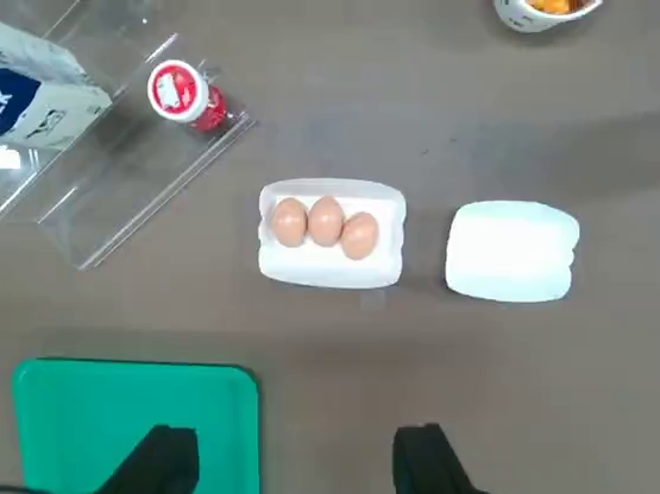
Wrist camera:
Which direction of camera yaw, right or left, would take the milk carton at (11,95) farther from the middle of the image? right
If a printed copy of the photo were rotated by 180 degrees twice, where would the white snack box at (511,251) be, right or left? right
